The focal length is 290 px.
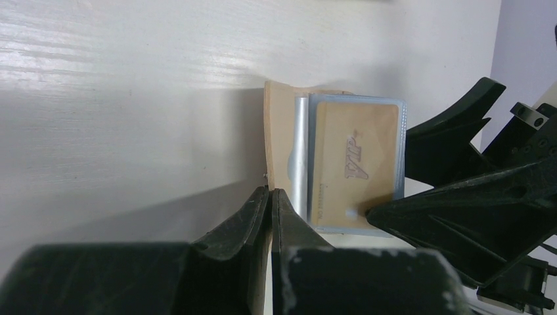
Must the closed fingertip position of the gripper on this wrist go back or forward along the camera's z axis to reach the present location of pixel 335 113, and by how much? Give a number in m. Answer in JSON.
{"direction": "forward", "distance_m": 0.030}

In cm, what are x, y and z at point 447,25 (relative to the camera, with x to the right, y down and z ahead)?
(22.9, -18.7, 39.1)

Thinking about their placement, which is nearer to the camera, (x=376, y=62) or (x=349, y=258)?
(x=349, y=258)

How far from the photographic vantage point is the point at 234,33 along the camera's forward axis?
151mm

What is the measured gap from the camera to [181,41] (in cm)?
13.1

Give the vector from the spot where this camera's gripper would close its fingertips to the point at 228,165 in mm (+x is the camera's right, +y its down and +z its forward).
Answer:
(-25, -14, 11)

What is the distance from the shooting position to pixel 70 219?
11.0 cm

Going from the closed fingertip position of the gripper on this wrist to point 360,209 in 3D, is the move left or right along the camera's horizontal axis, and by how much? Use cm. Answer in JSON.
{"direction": "right", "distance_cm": 5.7}

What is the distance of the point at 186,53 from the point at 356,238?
230 millimetres

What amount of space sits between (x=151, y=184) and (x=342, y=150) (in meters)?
0.11

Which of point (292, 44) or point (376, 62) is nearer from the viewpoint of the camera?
point (292, 44)

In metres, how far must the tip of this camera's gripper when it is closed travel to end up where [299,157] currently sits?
0.04

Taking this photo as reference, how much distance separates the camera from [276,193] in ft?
0.44

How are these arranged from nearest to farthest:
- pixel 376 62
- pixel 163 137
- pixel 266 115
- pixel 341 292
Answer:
pixel 341 292
pixel 163 137
pixel 266 115
pixel 376 62

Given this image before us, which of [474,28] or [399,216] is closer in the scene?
[399,216]

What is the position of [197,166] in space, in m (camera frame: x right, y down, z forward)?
(-0.044, 0.003, 0.147)

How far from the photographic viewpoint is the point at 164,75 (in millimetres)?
128

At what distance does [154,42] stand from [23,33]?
0.142 ft

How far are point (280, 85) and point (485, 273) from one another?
17.2cm

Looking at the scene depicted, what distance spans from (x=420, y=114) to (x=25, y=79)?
37.2 cm

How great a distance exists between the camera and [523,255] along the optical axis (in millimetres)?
160

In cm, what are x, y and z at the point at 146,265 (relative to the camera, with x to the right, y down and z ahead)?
(-1.6, 1.2, 3.2)

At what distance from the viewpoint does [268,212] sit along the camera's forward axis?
0.12 m

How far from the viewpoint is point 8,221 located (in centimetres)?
9.7

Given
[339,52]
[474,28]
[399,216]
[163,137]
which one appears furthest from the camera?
[474,28]

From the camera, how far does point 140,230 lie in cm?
13.0

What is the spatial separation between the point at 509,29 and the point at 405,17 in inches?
20.59
